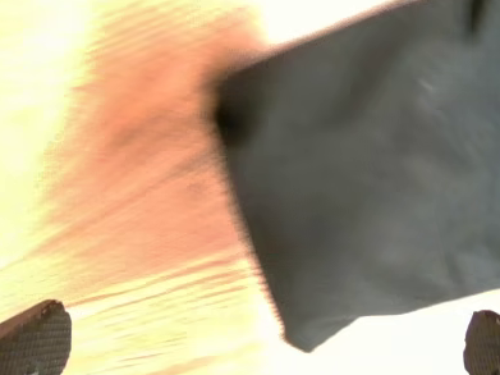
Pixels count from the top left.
### How distant is the black cloth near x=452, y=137 from the gripper fingertips? Report lengths in centimeters.
18.4 cm

